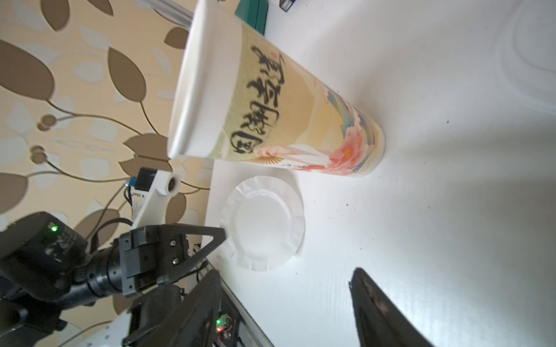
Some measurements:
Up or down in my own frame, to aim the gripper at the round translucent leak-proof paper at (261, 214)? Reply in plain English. In the end effector's frame, the vertical direction toward the round translucent leak-proof paper at (261, 214) is down.
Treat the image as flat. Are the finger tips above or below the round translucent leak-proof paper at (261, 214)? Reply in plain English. The finger tips appear below the round translucent leak-proof paper at (261, 214) in the image.
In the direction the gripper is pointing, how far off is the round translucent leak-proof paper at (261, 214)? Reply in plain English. Along where the gripper points, the separation between its tips and the round translucent leak-proof paper at (261, 214) is 201 mm.
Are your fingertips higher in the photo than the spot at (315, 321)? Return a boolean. True.
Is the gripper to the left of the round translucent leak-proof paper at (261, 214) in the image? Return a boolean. False
